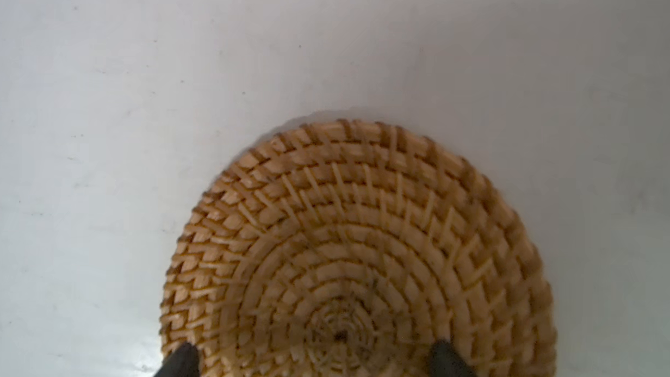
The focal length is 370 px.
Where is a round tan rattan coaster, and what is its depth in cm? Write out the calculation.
Position in the image: (358, 236)
Opposite edges: (161, 300), (553, 300)
Size in pixels = 553 − 161 = 392 px
True size ≈ 10.7 cm
Depth = focal length × true size / size in pixels = 370 × 10.7 / 392 = 10.1 cm
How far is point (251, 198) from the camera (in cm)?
10.2
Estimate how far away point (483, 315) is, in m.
0.095
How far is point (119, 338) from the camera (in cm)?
11.4
